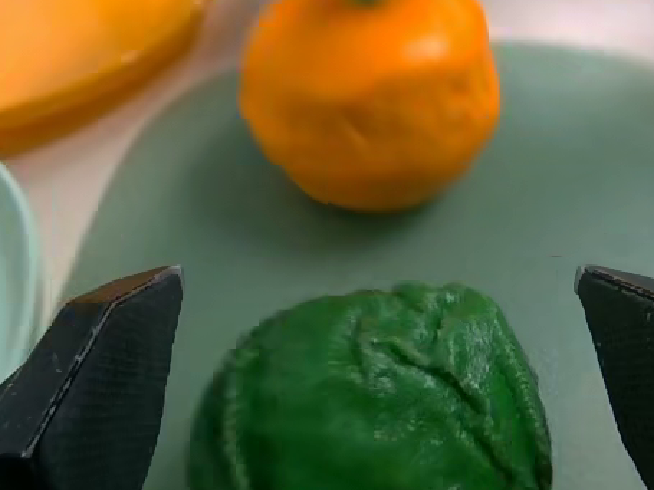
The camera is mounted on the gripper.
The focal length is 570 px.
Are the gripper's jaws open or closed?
The jaws are open, with a wide gap between them.
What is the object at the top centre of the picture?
A rounded orange fruit or vegetable
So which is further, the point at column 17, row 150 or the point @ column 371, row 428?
The point at column 17, row 150, it's more distant.
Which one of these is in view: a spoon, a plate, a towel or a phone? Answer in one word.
Plate
